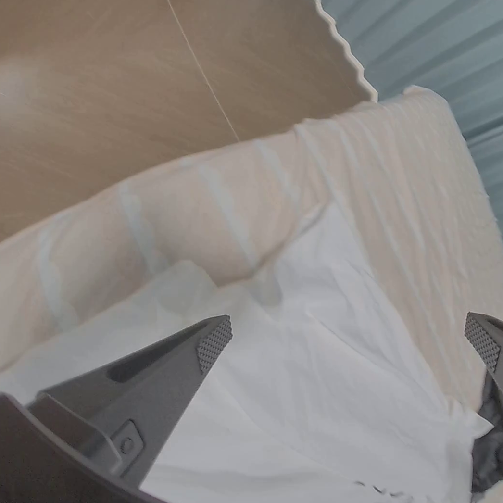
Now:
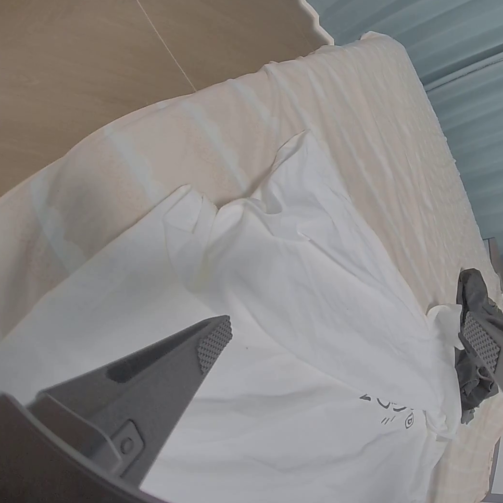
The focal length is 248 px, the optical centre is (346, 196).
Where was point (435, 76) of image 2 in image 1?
[481, 130]
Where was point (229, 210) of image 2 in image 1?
[229, 291]
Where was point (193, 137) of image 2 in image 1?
[203, 206]
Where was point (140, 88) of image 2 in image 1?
[183, 128]
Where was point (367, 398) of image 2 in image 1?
[360, 484]
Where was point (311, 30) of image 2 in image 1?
[356, 82]
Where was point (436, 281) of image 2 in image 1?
[463, 356]
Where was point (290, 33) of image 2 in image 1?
[334, 84]
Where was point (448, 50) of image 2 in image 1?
[492, 103]
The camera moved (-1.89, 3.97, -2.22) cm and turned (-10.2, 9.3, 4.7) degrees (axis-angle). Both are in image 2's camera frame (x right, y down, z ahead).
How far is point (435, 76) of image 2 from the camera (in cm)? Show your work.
In image 1: (481, 130)
Lens distortion: too large to triangulate
Depth by eye ≈ 128.6 cm
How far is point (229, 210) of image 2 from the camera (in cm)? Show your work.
In image 1: (229, 291)
Lens distortion: too large to triangulate
Depth by eye ≈ 20.0 cm
